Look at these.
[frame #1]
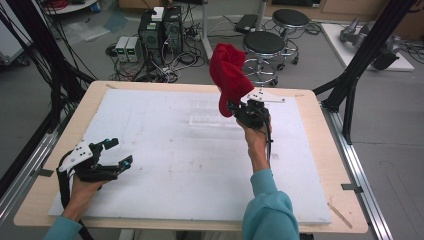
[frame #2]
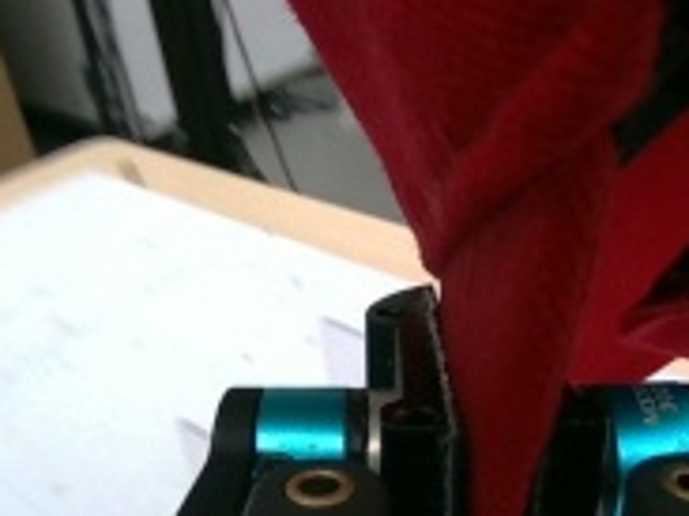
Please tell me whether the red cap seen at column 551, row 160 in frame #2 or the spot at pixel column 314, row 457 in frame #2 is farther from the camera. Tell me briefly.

The spot at pixel column 314, row 457 in frame #2 is deeper.

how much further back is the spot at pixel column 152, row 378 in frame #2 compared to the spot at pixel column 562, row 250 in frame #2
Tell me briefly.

The spot at pixel column 152, row 378 in frame #2 is 30.9 cm farther back.

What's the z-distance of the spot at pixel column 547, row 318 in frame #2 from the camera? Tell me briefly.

I'd say 7.1 cm.

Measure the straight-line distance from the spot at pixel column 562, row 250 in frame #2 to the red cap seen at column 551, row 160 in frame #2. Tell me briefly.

They're about 0.8 cm apart.

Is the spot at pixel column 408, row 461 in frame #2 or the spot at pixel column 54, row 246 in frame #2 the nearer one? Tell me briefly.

The closer one is the spot at pixel column 408, row 461 in frame #2.

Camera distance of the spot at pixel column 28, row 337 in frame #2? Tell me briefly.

Approximately 42.5 cm.

